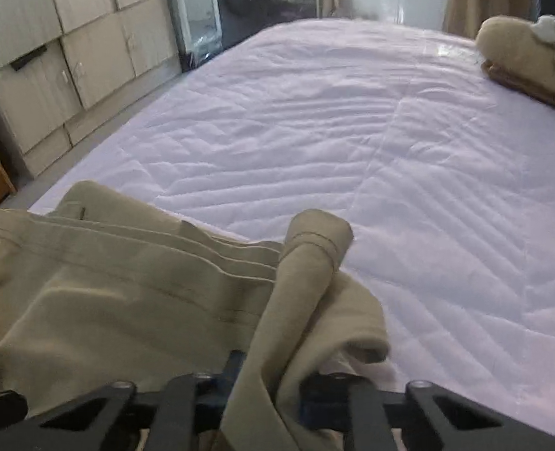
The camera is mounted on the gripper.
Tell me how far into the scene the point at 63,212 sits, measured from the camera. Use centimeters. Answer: 22.4
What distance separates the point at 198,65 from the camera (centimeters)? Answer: 207.2
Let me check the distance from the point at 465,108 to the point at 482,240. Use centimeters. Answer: 20.7
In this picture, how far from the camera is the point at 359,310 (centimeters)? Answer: 11.6
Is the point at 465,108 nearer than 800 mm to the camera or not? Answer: Yes.
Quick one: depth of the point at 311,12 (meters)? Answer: 2.667
